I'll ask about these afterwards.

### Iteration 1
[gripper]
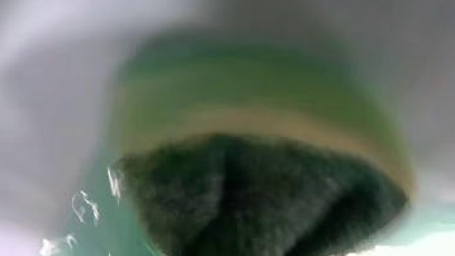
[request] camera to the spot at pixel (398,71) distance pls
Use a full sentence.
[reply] Looking through the camera, the spot at pixel (398,71) is about 10.0 cm away.
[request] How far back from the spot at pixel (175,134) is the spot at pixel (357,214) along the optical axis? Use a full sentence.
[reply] The distance from the camera to the spot at pixel (357,214) minus the distance to the spot at pixel (175,134) comes out to 2.1 cm.
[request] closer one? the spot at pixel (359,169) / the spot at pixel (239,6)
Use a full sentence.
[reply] The spot at pixel (359,169) and the spot at pixel (239,6) differ in depth, and the closer of them is the spot at pixel (239,6).
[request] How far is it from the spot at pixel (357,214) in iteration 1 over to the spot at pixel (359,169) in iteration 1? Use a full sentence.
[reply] The actual distance between the spot at pixel (357,214) in iteration 1 and the spot at pixel (359,169) in iteration 1 is close to 1.5 cm.

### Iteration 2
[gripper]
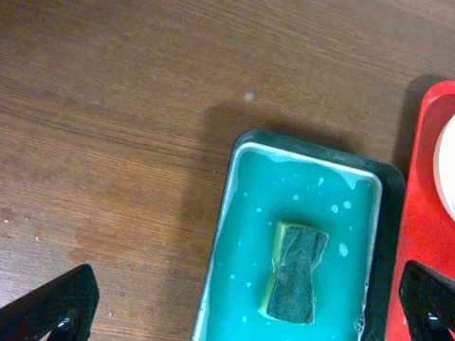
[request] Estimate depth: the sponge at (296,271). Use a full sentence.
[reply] The camera is separated from the sponge at (296,271) by 30.4 cm.
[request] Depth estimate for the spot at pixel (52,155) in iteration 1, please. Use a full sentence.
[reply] From where the picture was taken, the spot at pixel (52,155) in iteration 1 is about 9.1 cm away.
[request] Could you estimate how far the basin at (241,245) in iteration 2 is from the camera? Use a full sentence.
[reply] The camera sees the basin at (241,245) in iteration 2 at a depth of 31.2 cm.
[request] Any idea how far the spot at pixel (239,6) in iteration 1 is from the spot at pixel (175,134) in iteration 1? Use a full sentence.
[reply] The segment joining the spot at pixel (239,6) in iteration 1 and the spot at pixel (175,134) in iteration 1 has a length of 3.2 cm.
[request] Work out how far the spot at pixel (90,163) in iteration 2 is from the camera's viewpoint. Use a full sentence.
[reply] The camera is separated from the spot at pixel (90,163) in iteration 2 by 31.7 cm.
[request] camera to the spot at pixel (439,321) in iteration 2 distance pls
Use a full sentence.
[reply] The distance between the camera and the spot at pixel (439,321) in iteration 2 comes out to 7.5 cm.
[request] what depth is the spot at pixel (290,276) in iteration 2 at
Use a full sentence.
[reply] In camera coordinates, the spot at pixel (290,276) in iteration 2 has a depth of 30.2 cm.
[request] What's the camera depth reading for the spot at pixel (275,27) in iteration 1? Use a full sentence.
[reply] The spot at pixel (275,27) in iteration 1 sits 8.9 cm from the camera.
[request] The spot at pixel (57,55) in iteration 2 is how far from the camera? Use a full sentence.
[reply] The distance from the camera to the spot at pixel (57,55) in iteration 2 is 32.8 cm.
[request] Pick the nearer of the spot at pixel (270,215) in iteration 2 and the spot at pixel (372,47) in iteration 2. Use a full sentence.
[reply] Checking the spot at pixel (270,215) in iteration 2 against the spot at pixel (372,47) in iteration 2, the one with less depth is the spot at pixel (270,215) in iteration 2.
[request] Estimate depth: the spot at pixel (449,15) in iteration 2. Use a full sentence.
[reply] From the lens, the spot at pixel (449,15) in iteration 2 is about 40.0 cm away.
